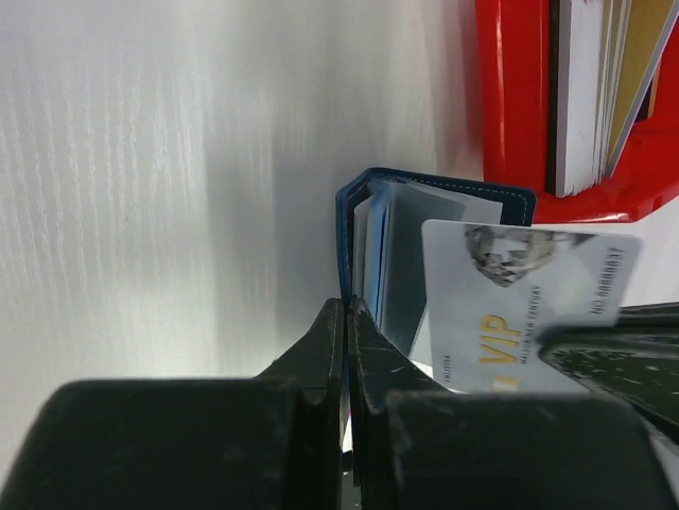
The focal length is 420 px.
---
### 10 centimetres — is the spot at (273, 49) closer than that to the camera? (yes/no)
no

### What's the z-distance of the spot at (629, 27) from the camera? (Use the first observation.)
17.4 centimetres

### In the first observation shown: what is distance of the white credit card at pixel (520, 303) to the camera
12.8 centimetres

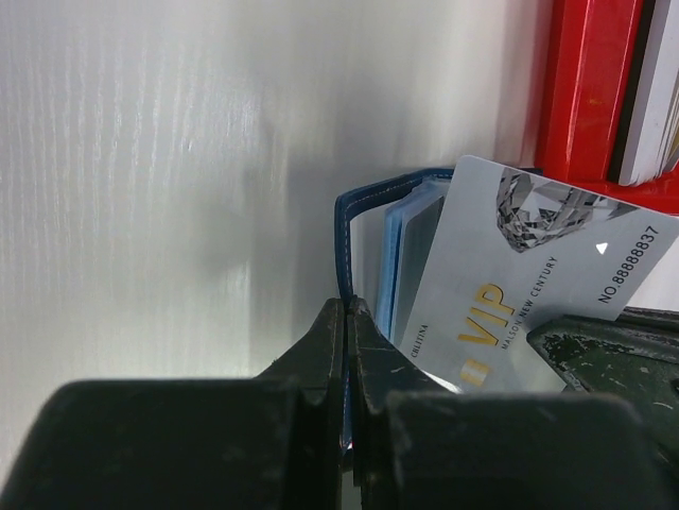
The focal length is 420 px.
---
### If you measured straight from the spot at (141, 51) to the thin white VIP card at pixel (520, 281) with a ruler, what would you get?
13.0 centimetres

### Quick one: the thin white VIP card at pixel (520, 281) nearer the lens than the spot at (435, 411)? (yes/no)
no

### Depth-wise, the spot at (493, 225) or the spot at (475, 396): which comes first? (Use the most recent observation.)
the spot at (475, 396)

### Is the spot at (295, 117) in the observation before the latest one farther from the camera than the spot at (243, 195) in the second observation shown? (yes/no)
yes

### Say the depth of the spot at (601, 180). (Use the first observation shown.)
20.7 centimetres

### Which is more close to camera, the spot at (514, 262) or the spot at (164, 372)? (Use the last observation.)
the spot at (514, 262)

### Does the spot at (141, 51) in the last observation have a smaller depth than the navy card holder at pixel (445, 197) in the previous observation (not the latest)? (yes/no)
yes

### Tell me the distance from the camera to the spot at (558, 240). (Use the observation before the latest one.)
11.3 centimetres

